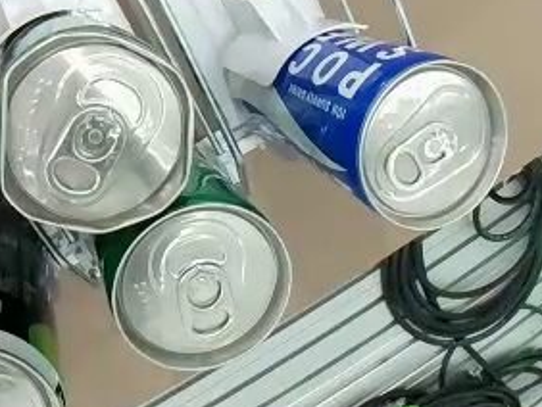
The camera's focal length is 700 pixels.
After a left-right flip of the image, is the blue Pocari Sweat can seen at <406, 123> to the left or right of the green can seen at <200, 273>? left
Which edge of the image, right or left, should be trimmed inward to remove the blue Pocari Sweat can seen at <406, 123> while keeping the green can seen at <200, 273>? right
